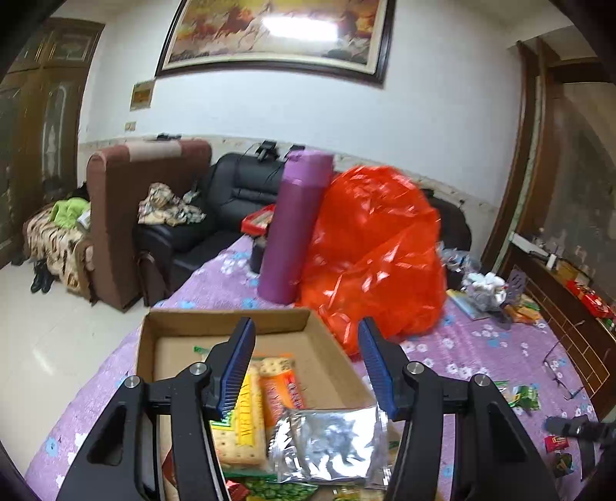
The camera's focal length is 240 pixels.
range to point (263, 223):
0.55 metres
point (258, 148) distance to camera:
1.49 metres
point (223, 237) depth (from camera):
1.35 metres
